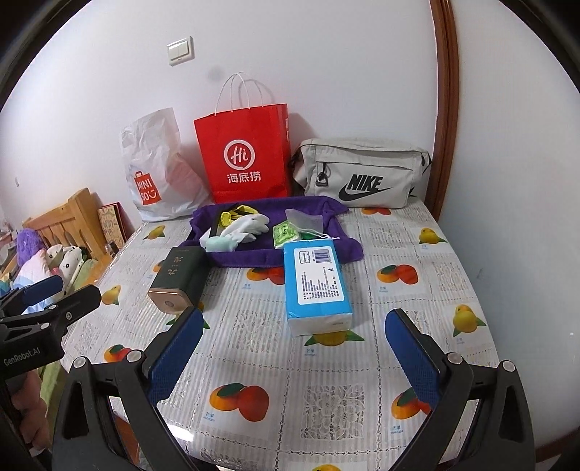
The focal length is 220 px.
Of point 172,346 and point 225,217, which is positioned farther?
point 225,217

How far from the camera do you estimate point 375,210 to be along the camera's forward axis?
0.567 m

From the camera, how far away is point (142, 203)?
0.546m

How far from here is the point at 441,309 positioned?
318 millimetres

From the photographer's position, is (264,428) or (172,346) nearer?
(172,346)

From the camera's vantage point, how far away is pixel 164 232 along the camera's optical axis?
1.837ft

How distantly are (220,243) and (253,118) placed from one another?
0.309 metres

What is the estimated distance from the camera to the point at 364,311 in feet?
1.116

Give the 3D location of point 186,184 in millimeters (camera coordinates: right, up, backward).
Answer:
(-303, 172, -554)

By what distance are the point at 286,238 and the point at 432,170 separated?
57.1 cm

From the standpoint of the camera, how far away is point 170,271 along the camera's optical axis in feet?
1.144

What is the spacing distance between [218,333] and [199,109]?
62.9cm

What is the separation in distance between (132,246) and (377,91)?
2.766 feet

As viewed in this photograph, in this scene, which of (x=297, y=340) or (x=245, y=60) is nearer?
(x=297, y=340)

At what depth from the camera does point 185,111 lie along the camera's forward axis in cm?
54.8

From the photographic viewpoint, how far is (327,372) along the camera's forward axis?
26.7 cm

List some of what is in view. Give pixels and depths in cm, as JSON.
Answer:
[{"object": "tissue pack", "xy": [317, 286], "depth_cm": 31.5}]

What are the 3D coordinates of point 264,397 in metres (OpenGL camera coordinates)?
(-0.040, -0.199, -0.243)
